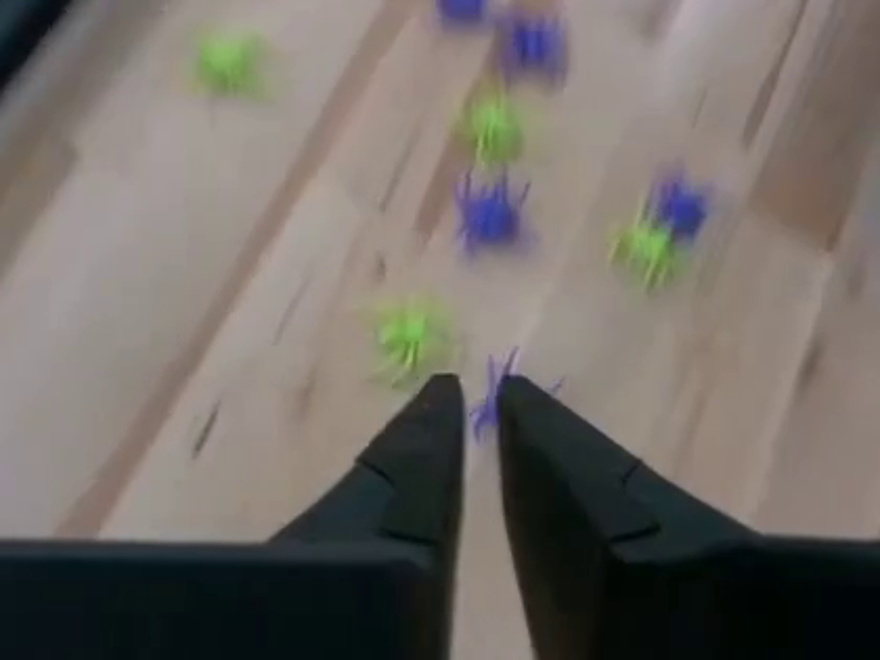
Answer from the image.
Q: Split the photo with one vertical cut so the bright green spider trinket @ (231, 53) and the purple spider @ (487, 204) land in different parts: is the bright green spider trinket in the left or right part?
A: left
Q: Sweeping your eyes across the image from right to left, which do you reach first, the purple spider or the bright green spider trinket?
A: the purple spider
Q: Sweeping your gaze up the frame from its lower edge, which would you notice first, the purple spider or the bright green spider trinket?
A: the purple spider
